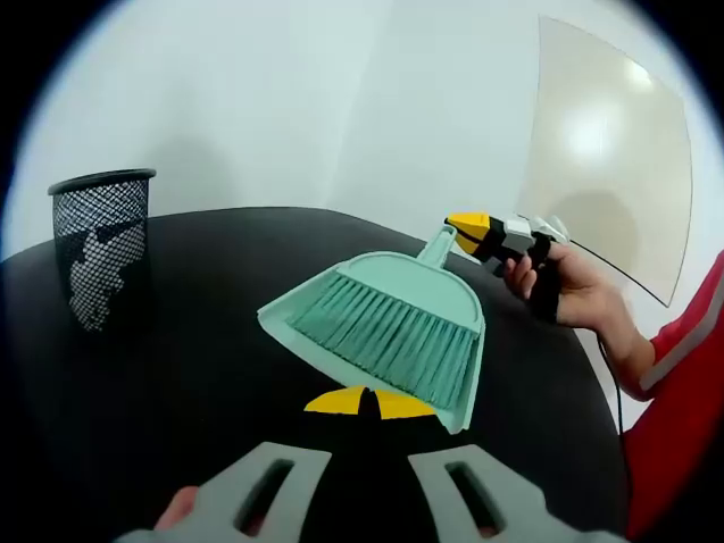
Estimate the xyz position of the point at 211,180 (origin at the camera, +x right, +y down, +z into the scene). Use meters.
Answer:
(-0.311, -0.190, 0.400)

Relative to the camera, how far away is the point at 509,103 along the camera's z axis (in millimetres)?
401

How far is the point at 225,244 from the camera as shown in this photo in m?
0.264

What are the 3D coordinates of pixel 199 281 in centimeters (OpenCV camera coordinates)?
(-14.1, 0.7, 17.3)

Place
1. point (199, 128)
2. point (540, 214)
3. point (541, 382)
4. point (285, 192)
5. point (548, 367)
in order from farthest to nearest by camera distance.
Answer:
1. point (285, 192)
2. point (540, 214)
3. point (199, 128)
4. point (548, 367)
5. point (541, 382)

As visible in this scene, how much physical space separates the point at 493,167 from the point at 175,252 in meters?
0.626

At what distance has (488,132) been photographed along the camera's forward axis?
45.5 centimetres

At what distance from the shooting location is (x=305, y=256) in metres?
0.291

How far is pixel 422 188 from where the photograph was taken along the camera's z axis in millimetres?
580

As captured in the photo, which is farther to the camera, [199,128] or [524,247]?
[199,128]

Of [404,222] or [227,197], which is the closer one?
[227,197]

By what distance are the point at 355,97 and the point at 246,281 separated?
69.5cm

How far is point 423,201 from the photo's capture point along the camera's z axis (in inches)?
23.02

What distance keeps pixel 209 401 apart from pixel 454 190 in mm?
602

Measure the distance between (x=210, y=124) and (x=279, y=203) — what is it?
0.288 meters

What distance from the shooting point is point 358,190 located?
67.6 cm

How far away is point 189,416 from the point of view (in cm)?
7.0
